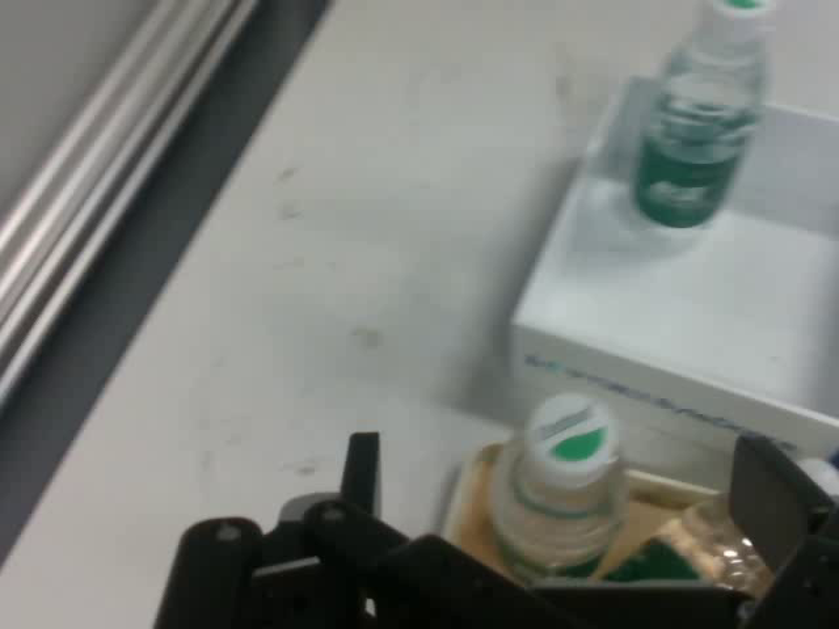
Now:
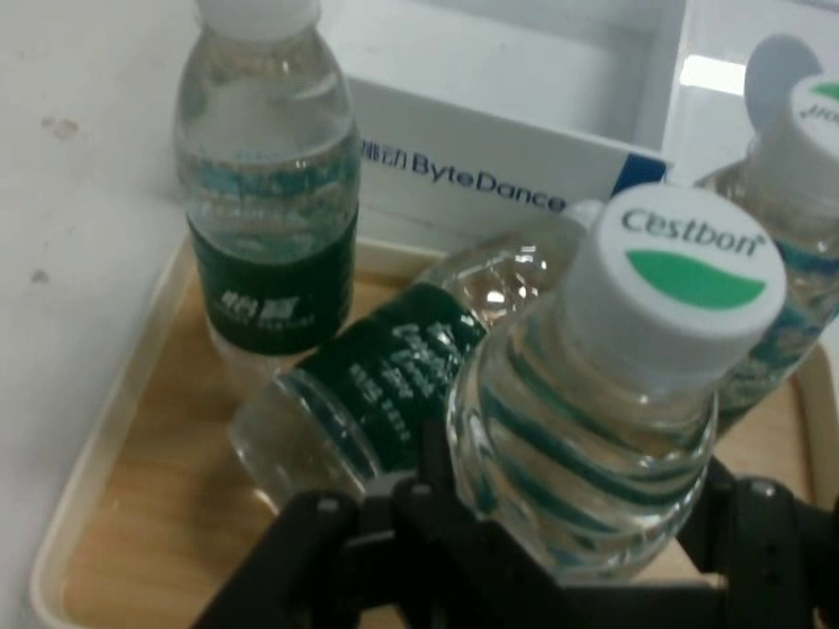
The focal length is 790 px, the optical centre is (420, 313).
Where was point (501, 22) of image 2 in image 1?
[734, 209]
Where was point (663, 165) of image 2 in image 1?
out of view
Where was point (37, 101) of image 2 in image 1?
[351, 312]
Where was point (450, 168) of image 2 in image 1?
[689, 410]
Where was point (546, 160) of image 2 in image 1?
[778, 423]
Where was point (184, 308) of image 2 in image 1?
[473, 511]
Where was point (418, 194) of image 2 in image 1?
[660, 417]
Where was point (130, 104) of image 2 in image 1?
[419, 312]
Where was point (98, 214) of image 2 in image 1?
[404, 419]
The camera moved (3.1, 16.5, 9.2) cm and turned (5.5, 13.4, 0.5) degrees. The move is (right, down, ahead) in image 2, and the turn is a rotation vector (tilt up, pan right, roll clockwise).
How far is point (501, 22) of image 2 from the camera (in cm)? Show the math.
Match in image 1: (734, 209)
Lens distortion: small
With the camera's turn undone = (734, 209) rotated by (-5.5, -13.4, -0.5) degrees = (533, 288)
Disparity in y = 288 - 22 = 266 px
Pixels from centre = 288 - 313 = -25 px
Depth = (focal length * move down - pixels from centre * move ahead) / disparity = (790 * 16.5 - (-25) * 9.2) / 266 = (13035 - (-230)) / 266 = 13265 / 266 = 49.9 cm
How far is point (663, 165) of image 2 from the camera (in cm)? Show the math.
Match in image 1: out of view, so can't triangulate
Depth ≈ 34.1 cm
